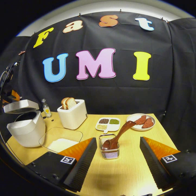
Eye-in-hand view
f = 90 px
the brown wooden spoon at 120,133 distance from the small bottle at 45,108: 0.688 m
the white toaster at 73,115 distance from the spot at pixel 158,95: 0.765 m
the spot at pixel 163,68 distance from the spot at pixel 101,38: 0.662 m
